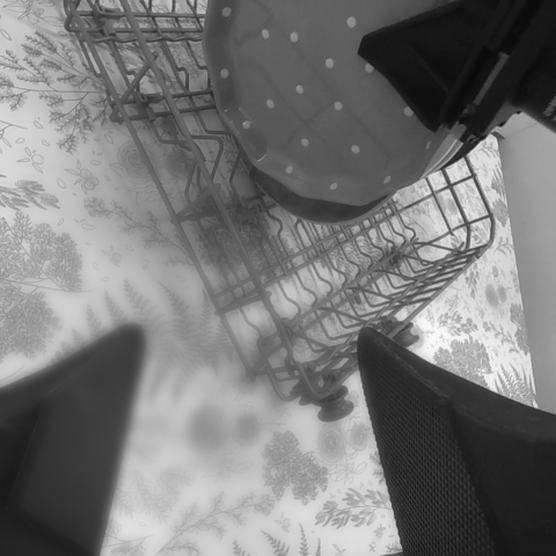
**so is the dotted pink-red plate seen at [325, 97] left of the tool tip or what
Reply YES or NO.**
NO

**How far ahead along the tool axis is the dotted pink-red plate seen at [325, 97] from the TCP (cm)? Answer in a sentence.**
The forward distance from the fingertips along the gripper's pointing direction to the dotted pink-red plate seen at [325, 97] is 22.7 centimeters.

